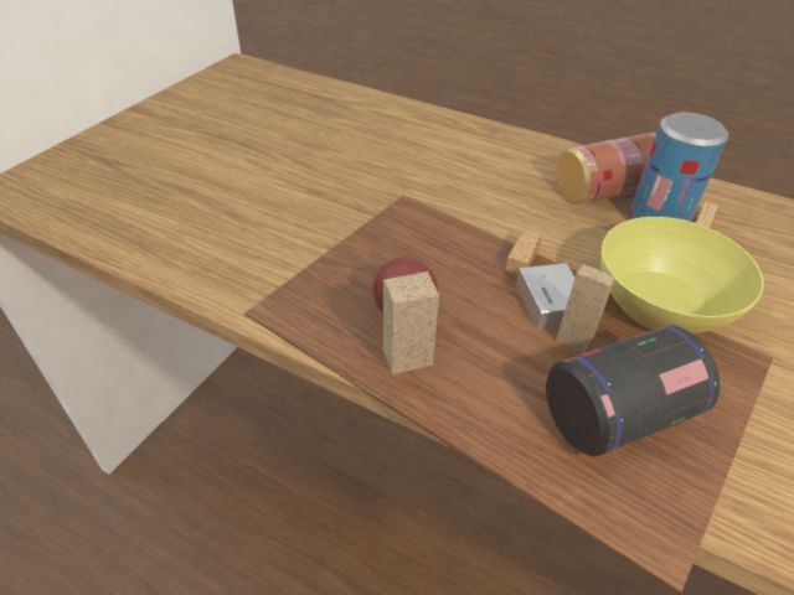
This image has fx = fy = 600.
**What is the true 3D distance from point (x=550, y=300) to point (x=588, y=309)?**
About 6 cm

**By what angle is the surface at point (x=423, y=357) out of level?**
About 90 deg

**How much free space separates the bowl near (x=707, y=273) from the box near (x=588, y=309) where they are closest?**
About 3 cm

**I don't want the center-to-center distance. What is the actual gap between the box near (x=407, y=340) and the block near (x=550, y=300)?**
About 11 cm

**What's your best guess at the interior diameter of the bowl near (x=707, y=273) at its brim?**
About 14 cm

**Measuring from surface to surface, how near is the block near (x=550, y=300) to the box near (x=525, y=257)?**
About 1 cm

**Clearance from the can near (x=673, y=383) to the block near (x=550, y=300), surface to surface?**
About 6 cm

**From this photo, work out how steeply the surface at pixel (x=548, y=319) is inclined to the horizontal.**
About 90 deg

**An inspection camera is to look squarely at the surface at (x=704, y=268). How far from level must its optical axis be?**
About 34 deg

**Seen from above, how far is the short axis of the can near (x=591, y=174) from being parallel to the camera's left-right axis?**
About 69 deg

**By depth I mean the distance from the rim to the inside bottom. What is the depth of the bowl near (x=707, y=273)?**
About 5 cm

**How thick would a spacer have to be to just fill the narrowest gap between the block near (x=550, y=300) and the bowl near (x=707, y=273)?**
About 2 cm

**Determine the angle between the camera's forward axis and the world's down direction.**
About 46 deg

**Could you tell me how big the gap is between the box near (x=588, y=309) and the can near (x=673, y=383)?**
About 3 cm

